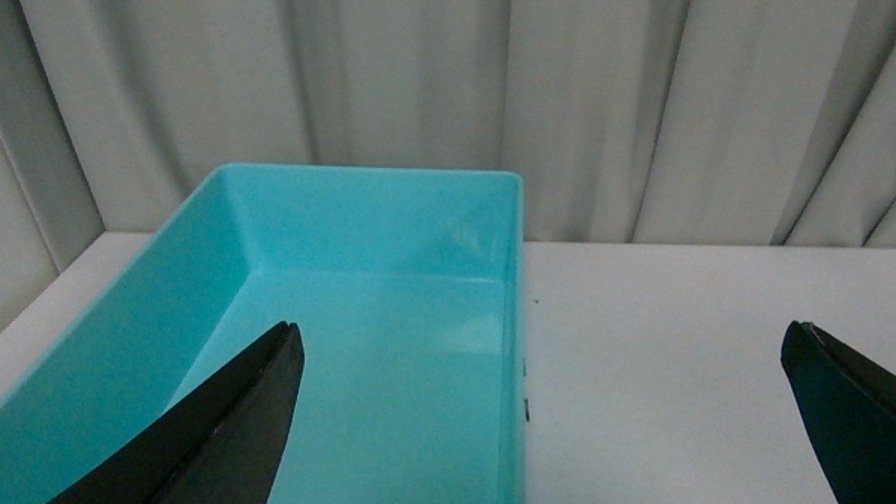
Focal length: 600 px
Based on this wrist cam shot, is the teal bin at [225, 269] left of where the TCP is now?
yep
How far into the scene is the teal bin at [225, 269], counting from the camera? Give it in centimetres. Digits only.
47.4
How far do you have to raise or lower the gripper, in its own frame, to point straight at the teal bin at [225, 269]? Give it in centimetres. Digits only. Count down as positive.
21.5
